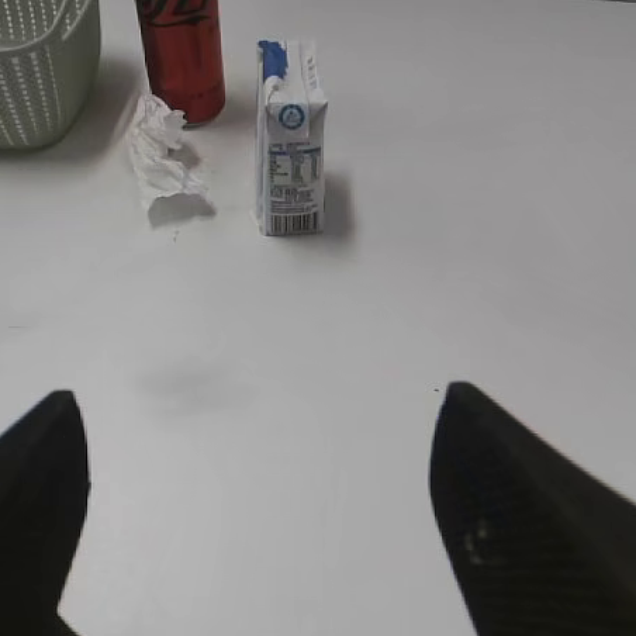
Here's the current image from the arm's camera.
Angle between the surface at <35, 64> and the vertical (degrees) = 14
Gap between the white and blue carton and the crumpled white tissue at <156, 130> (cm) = 3.6
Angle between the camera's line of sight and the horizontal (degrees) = 54
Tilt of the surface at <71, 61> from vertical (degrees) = 14
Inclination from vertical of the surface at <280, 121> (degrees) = 13
